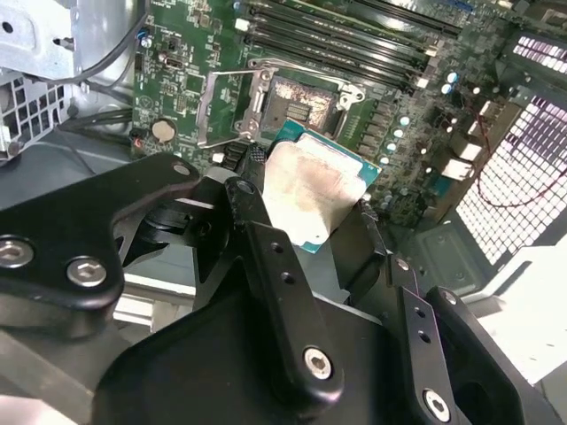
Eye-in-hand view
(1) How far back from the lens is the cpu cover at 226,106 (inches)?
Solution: About 12.2 in.
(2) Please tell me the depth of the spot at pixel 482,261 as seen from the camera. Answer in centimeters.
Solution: About 27.6 cm.
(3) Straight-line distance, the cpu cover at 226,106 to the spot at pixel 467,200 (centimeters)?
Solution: About 23.0 cm.
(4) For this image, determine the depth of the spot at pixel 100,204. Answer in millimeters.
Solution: About 75 mm.
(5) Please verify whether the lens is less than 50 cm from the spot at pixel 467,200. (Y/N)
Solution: Y.
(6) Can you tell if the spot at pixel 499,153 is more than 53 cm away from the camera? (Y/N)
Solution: N.
